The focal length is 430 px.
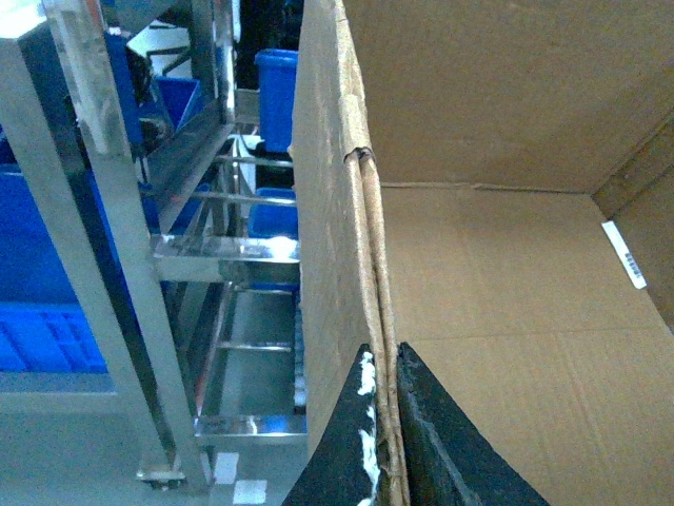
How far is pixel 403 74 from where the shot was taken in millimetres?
282

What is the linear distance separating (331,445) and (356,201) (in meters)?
0.054

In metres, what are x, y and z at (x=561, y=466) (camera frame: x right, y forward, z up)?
(0.134, 0.266, -0.129)

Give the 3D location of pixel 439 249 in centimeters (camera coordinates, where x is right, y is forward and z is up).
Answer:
(7.5, 35.1, 1.0)

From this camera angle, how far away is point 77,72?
356 millimetres

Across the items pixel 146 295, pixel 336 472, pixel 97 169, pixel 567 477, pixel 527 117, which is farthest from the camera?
pixel 146 295

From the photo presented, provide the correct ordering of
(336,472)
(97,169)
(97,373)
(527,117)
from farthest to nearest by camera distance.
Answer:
(97,373) > (97,169) > (527,117) > (336,472)

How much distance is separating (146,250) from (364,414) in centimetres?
46.1

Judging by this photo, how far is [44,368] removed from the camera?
26.04 inches

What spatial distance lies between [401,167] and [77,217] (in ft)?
1.095

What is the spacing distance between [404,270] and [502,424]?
12.7 cm

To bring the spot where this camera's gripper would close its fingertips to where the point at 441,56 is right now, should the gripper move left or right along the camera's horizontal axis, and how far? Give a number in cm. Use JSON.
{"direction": "right", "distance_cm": 5.1}

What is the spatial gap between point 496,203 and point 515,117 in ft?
0.282

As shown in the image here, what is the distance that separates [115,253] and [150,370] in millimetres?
236

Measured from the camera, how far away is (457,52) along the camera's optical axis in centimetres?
27.1

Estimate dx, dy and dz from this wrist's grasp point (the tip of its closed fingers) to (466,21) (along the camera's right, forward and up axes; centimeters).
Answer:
(6.1, 15.3, 16.5)

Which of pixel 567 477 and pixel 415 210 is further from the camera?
pixel 415 210

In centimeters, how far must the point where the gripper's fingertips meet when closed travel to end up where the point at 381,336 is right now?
1.2

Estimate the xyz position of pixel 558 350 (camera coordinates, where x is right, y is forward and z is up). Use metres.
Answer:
(0.155, 0.314, -0.066)

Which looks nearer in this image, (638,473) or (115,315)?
(638,473)

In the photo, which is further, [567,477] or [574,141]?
[574,141]

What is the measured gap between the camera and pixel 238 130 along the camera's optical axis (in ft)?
3.658

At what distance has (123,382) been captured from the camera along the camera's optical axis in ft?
2.071

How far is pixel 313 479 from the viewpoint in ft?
0.206

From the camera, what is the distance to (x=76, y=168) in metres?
0.421

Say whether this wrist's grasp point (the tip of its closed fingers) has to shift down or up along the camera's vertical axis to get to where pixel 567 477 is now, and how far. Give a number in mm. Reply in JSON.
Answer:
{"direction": "down", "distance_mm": 111}

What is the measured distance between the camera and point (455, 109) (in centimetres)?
31.2
